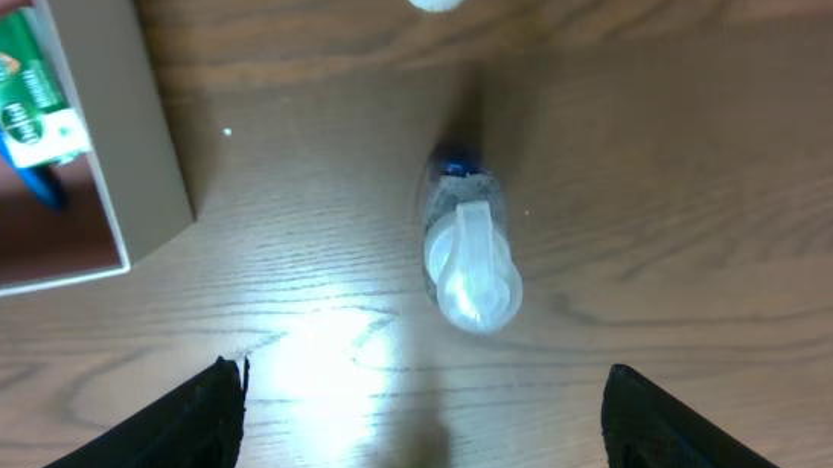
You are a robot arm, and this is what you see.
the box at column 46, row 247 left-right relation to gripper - left
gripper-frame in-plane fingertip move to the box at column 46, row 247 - left: 274 mm, then down: 95 mm
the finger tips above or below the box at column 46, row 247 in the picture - below
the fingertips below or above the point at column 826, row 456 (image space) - above
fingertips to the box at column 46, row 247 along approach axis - 241 mm
